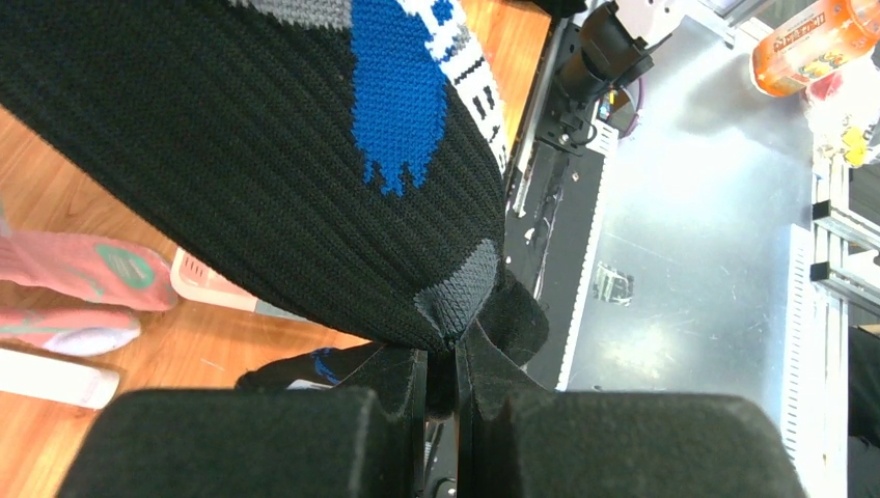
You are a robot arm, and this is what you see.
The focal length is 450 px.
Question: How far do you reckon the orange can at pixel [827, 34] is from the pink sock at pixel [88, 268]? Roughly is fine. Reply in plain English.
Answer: About 933 mm.

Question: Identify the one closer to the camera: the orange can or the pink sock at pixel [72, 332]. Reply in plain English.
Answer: The closer one is the pink sock.

